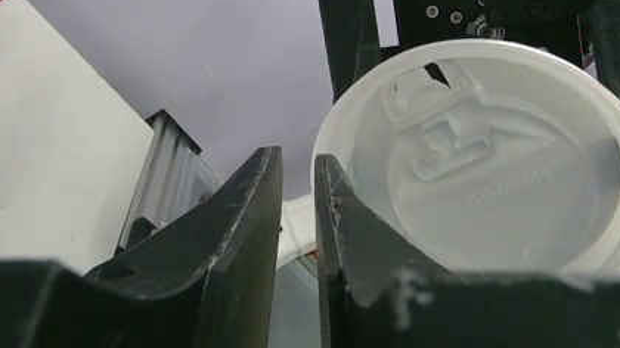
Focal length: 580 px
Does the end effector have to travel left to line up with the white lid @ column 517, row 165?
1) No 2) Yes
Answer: 1
